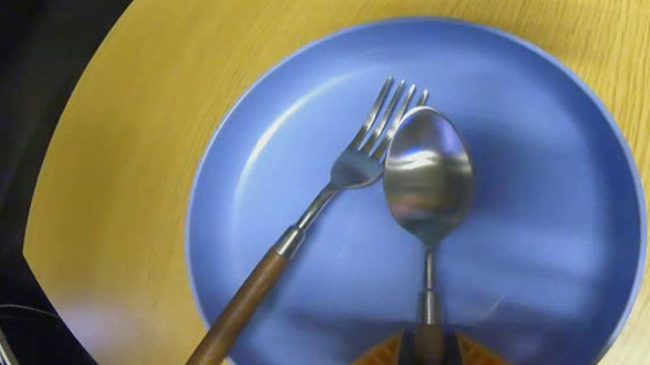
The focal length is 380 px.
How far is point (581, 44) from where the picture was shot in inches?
6.00

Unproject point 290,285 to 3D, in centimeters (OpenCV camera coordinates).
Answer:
(-1.9, 5.6, 17.9)

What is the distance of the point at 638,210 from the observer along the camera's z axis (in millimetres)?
103

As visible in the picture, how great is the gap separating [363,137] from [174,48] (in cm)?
23.8

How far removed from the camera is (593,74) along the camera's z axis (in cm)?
14.6

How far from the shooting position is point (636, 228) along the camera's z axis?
0.102m

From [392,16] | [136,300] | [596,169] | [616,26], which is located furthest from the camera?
[136,300]

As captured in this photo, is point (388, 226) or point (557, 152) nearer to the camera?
point (557, 152)

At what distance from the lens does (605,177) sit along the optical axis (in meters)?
0.120

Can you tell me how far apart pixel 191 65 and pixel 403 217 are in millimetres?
231

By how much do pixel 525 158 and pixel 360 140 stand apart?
0.077 meters

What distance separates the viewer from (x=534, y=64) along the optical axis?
138 mm

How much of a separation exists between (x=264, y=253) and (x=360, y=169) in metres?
0.069

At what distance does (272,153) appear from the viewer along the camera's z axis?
0.660 ft

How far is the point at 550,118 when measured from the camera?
14.1cm

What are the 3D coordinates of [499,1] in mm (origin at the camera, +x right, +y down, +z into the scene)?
(93, -124, 181)

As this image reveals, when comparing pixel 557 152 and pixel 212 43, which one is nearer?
pixel 557 152
